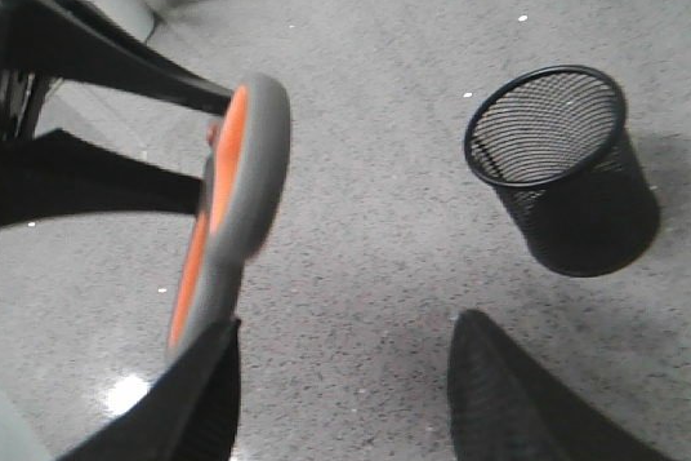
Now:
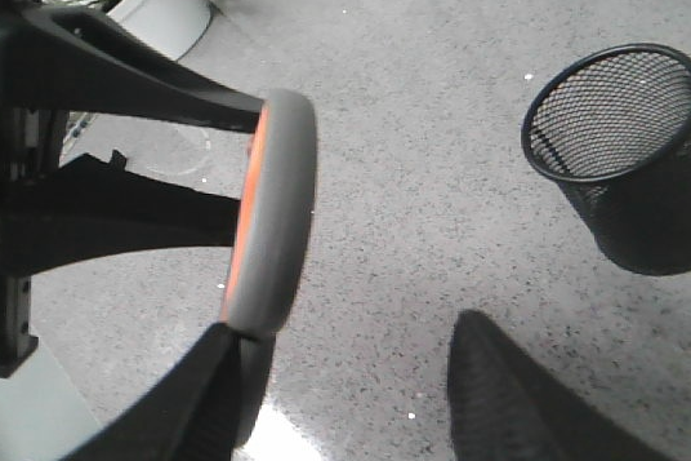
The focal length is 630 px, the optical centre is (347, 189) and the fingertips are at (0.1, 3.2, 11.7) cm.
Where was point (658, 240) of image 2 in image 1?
[583, 244]
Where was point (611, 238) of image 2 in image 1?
[542, 242]
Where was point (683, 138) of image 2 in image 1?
[607, 150]
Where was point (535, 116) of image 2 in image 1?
[476, 128]
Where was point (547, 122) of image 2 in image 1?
[486, 133]
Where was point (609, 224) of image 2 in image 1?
[540, 227]
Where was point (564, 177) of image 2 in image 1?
[501, 182]
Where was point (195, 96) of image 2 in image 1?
[174, 77]
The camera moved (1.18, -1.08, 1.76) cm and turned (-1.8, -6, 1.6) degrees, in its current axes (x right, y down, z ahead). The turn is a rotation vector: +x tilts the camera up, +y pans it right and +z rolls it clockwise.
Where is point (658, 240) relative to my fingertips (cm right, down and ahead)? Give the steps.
In image 1: (583, 244)
Lens distortion: small
Without the rotation = (583, 244) rotated by (1.8, 6, -1.6) degrees = (662, 218)
Shift in y = 218 - 240 = -22 px
Pixels from centre = 218 - 189 = 29 px
Depth = (focal length · move down - pixels from centre · move ahead) / shift = (630 · (-1.08) - 29 · 1.76) / (-22) = (-680.4 - 51.04) / (-22) = -731.44 / (-22) = 33.2 cm
Right of the camera ≈ 16.2 cm
Down from the camera ≈ 2.7 cm
From the fingertips = (right, down, depth) - fingertips = (16.2, 2.7, 33.2) - (0.1, 3.2, 11.7) = (16.1, -0.5, 21.5) cm
Between the fingers? no
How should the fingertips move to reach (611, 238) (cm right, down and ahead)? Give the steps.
In image 1: (542, 242)
Lens distortion: small
Without the rotation = (542, 242) rotated by (1.8, 6, -1.6) degrees = (618, 217)
Shift in y = 217 - 238 = -21 px
Pixels from centre = 217 - 189 = 28 px
Depth = (focal length · move down - pixels from centre · move ahead) / shift = (630 · (-1.08) - 28 · 1.76) / (-21) = (-680.4 - 49.28) / (-21) = -729.68 / (-21) = 34.7 cm
Right of the camera = (x - centre x) · depth / focal length = (611 - 347) · 34.7 / 630 = 14.5 cm
Down from the camera = (y - centre y) · depth / focal length = (238 - 189) · 34.7 / 630 = 2.7 cm
From the fingertips = (right, down, depth) - fingertips = (14.5, 2.7, 34.7) - (0.1, 3.2, 11.7) = (14.4, -0.5, 23.0) cm
Between the fingers? no
